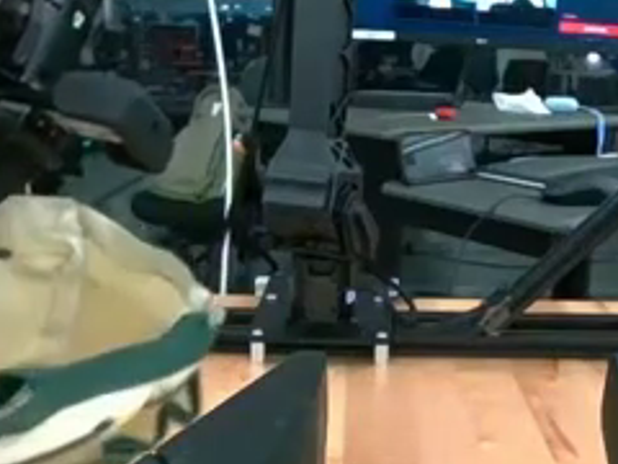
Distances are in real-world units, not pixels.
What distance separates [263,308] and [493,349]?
208 millimetres

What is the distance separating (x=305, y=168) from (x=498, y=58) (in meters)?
0.90

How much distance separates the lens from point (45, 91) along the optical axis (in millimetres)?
412

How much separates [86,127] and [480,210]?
76.8 cm

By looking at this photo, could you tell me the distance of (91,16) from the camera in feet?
1.40

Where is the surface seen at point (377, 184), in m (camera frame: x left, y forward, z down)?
(-0.106, 1.266, -0.072)

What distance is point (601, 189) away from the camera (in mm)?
1114

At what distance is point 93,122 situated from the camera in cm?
40.2

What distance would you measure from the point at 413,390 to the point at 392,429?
7.3 cm

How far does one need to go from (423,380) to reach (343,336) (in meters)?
0.09

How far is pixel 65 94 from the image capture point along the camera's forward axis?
1.333 ft

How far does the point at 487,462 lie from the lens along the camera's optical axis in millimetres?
540

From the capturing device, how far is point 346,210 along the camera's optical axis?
0.70 m

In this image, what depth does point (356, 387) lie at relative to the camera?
2.175 ft

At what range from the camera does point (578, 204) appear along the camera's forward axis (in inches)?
42.83

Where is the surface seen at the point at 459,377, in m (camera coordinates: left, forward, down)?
(-0.126, 0.686, 0.121)

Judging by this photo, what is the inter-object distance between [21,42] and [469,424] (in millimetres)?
390

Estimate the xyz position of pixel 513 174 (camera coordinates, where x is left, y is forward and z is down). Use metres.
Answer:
(-0.311, 1.240, -0.087)
